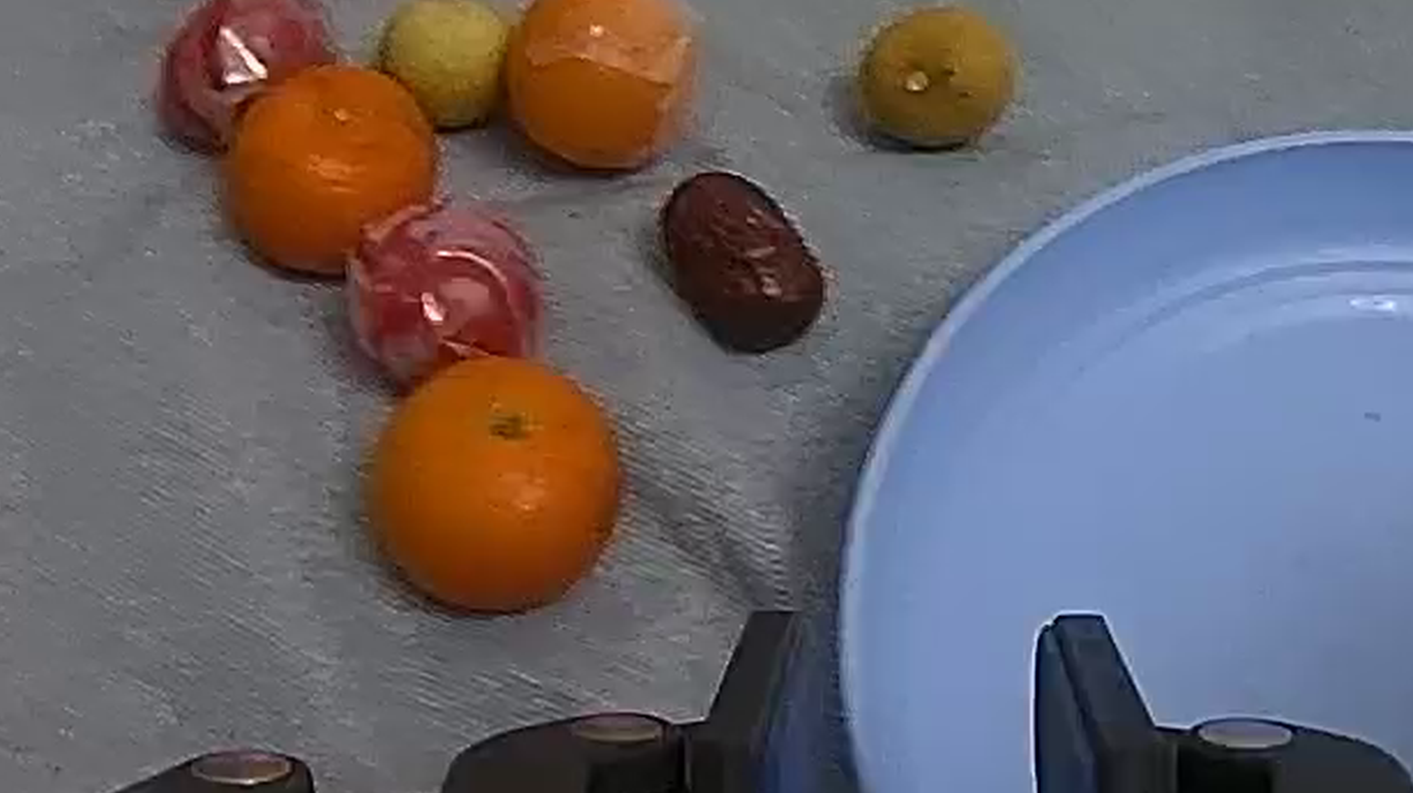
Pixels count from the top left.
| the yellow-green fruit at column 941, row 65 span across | 0.029m |
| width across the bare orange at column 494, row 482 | 0.039m |
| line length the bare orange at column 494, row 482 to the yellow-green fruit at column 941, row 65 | 0.119m |
